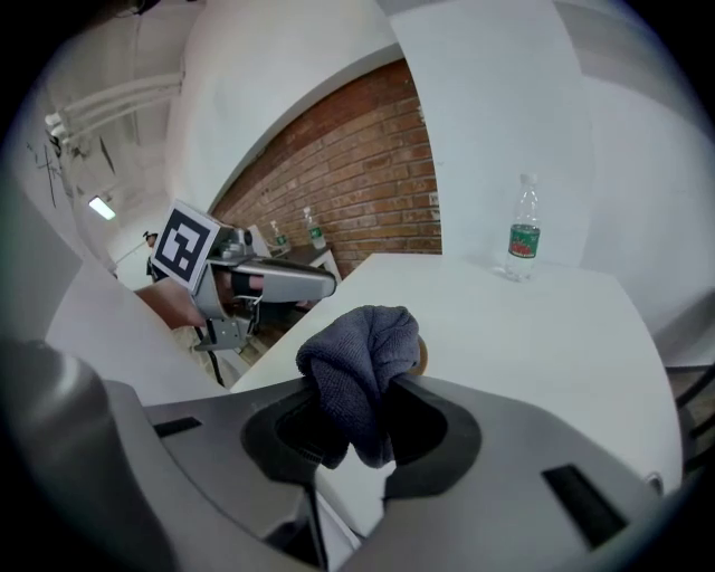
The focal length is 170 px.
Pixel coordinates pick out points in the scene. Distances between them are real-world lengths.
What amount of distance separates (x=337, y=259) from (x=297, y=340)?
71.5 centimetres

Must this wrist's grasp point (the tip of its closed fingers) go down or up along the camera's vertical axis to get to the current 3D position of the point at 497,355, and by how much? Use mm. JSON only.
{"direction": "down", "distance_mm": 49}

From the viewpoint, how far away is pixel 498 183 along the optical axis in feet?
0.951

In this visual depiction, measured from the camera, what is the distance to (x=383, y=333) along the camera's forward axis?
10.4 cm

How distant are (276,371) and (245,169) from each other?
136.3cm

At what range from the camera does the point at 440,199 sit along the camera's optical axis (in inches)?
15.61

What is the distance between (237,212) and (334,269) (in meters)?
1.249

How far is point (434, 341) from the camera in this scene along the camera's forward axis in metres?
0.262

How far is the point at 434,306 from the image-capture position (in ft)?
1.067

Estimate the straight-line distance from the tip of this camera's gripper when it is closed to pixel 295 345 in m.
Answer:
0.280

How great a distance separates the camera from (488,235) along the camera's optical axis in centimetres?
36.9

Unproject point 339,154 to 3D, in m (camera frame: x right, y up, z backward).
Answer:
(-0.097, 0.574, -0.616)

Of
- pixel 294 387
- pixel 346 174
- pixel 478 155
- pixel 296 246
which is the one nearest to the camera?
pixel 294 387

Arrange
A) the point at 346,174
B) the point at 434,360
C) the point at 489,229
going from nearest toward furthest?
the point at 434,360 < the point at 489,229 < the point at 346,174

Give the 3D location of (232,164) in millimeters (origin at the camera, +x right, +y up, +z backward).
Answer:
(-836, 798, -791)

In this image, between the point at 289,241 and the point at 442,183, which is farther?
the point at 289,241

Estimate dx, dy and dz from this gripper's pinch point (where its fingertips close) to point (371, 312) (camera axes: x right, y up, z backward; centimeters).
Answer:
(1.4, 3.6, -0.7)

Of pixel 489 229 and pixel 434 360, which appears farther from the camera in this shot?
pixel 489 229

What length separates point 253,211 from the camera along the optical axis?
3.878 feet

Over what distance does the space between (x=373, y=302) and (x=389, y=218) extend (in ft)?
1.505

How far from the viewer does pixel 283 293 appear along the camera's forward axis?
16.3 centimetres

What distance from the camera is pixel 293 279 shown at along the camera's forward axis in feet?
0.538

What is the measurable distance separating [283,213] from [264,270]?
1.082 meters

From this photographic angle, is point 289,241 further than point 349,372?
Yes

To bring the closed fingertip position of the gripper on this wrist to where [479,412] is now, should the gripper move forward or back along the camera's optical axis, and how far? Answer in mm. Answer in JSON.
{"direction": "back", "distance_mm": 58}

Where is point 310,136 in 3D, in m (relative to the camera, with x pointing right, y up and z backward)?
(-0.240, 0.703, -0.613)

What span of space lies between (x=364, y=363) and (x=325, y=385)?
0.024m
